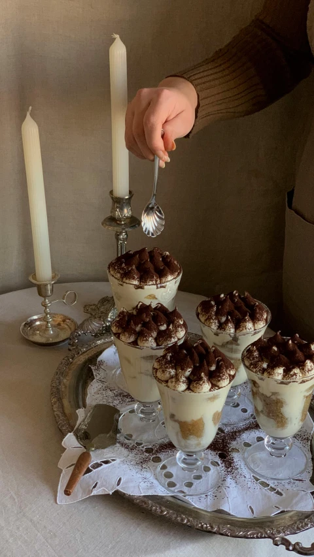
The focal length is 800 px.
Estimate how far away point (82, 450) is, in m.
0.758
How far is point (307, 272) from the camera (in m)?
0.928
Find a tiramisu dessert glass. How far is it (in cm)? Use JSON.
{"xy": [192, 413], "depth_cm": 73.1}
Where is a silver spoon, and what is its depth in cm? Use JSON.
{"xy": [153, 209], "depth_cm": 90.3}
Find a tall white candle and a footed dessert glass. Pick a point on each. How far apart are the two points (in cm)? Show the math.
Tall white candle: at (36, 198), depth ≈ 90.7 cm
Footed dessert glass: at (234, 354), depth ≈ 82.7 cm
Gap across the image ≈ 27.5 cm
Depth gap = 90.7 − 82.7 = 8.0 cm
Distance = √(gap across the image² + depth gap²) = √(27.5² + 8.0²) = 28.6 cm
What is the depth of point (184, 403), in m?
0.727
